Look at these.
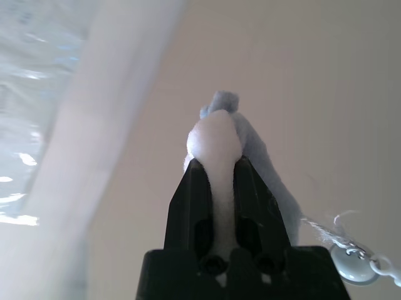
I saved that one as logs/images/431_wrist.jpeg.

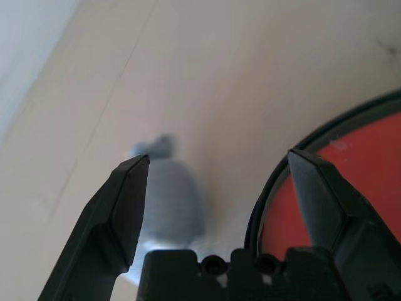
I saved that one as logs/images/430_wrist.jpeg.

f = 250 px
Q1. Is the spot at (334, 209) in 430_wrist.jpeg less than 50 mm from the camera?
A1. No.

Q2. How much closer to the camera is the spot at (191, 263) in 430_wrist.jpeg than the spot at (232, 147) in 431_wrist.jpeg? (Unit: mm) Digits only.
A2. 62

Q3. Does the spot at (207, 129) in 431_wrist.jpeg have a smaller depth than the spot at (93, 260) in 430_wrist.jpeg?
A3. No.

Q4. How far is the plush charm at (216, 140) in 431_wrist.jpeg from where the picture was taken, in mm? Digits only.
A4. 123

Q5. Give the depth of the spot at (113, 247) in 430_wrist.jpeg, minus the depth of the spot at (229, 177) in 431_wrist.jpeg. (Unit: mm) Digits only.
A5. -32

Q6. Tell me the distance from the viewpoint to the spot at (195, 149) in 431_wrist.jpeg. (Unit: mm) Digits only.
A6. 124

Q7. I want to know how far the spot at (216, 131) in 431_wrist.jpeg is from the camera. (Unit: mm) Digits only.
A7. 126

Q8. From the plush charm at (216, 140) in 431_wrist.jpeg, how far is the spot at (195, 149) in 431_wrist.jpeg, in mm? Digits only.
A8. 12

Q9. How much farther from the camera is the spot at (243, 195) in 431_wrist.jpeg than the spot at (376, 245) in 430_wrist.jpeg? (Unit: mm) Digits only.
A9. 32

